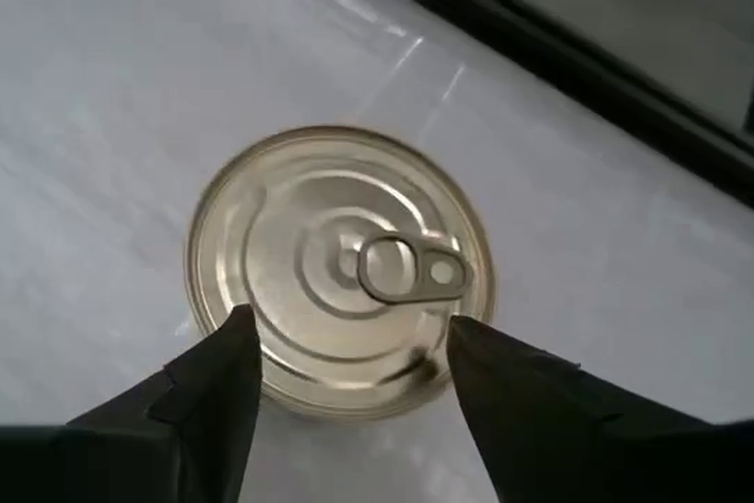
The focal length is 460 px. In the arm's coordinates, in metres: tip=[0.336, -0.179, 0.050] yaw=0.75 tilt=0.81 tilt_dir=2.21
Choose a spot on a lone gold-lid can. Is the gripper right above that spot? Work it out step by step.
Lone gold-lid can: pixel (339, 266)
Where the gripper would land: (349, 346)
Error right in the picture ~ -0.002 m
Error up in the picture ~ 0.023 m
Picture right, in the arm's axes = (cos(yaw), sin(yaw)) = (cos(0.75), sin(0.75)) = (0.732, 0.682)
Picture up, in the arm's axes = (-sin(yaw), cos(yaw)) = (-0.682, 0.732)
Move = error right * picture right + error up * picture up = -0.002 * (0.732, 0.682) + 0.023 * (-0.682, 0.732) = (-0.017, 0.015) m
Goal = tip + move = (0.336, -0.179) + (-0.017, 0.015) = (0.319, -0.164) m
Length of the move = sqrt((-0.017)**2 + 0.015**2) = 0.023 m
Lined up (within 0.02 m)? 0.023 >= 0.02, so no
